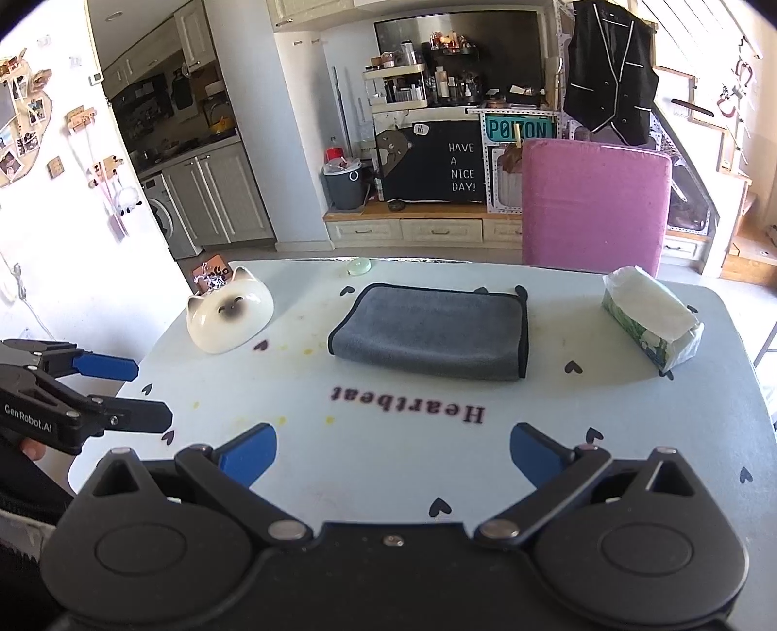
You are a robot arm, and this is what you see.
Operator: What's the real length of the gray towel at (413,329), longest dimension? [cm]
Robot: 30.2
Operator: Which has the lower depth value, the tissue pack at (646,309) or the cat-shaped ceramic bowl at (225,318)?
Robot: tissue pack
